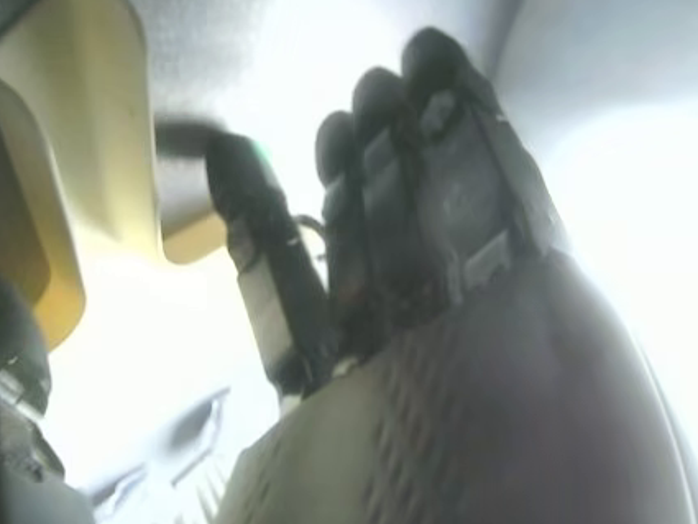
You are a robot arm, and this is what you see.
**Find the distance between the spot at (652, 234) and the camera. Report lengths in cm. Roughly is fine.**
The camera is 35 centimetres from the spot at (652, 234).

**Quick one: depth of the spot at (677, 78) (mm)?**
The camera is 291 millimetres from the spot at (677, 78).

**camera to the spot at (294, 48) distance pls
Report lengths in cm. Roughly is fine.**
The camera is 19 centimetres from the spot at (294, 48).

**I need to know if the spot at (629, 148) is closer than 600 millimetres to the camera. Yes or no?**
yes

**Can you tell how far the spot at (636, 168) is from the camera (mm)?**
332 millimetres.

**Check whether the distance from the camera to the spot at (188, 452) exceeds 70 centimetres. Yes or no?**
no

